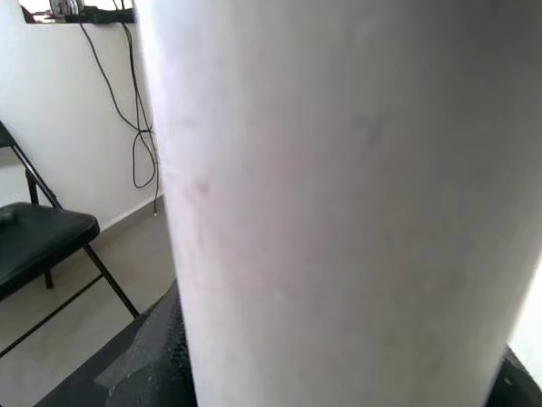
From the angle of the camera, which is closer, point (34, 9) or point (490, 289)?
point (490, 289)

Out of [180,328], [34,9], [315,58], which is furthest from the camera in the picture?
[34,9]

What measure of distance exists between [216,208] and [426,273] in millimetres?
30

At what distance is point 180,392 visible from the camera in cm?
6.3

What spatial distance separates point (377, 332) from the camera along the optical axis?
5.3cm

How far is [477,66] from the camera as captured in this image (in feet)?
0.135

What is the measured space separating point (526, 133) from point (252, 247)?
3.7 cm

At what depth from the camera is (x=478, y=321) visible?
5.5 centimetres

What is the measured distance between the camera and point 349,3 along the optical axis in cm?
4.0

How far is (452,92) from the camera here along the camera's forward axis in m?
0.042

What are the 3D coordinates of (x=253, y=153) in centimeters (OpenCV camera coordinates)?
(-0.2, -0.6, 4.7)

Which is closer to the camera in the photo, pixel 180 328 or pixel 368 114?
pixel 368 114

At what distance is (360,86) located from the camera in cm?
4.2

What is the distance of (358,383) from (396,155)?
36 millimetres

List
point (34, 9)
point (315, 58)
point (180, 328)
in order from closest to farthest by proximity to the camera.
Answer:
point (315, 58), point (180, 328), point (34, 9)

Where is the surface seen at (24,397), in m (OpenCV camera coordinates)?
(-0.537, 0.421, 0.804)

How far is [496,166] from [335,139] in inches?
0.81

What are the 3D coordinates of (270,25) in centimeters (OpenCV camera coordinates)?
(0.0, -2.0, 4.1)

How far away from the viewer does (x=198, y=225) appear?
54mm

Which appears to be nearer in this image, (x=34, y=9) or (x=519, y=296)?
(x=519, y=296)

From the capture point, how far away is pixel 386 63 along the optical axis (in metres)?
0.041

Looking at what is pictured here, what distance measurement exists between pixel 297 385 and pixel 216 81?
0.046 m
